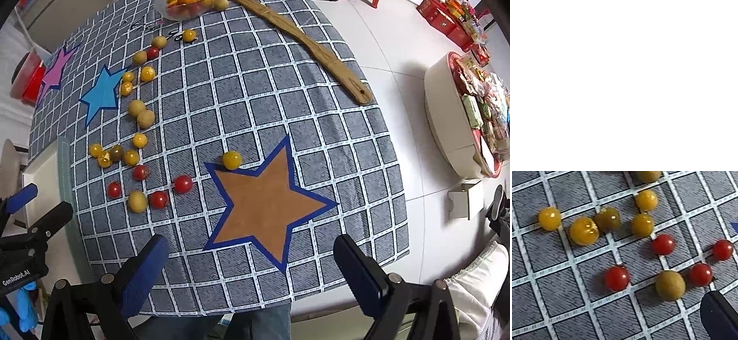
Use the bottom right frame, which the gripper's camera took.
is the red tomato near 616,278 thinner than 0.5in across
Nope.
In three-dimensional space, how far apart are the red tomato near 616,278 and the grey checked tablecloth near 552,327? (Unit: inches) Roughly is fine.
3in.
